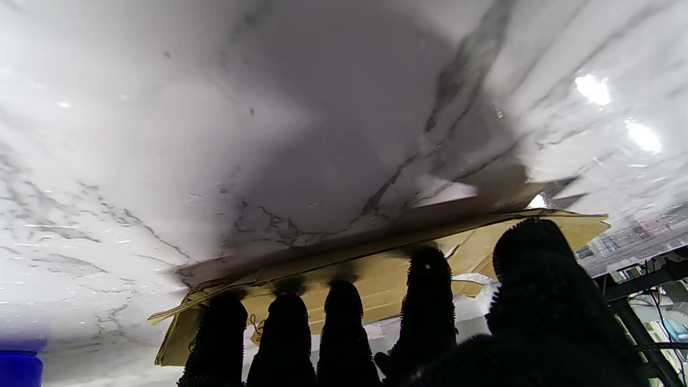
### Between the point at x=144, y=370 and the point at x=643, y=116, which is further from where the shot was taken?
point at x=144, y=370

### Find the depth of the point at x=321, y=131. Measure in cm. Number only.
6.9

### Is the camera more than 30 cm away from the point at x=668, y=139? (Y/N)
N.

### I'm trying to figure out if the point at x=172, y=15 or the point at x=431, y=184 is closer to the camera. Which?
point at x=172, y=15

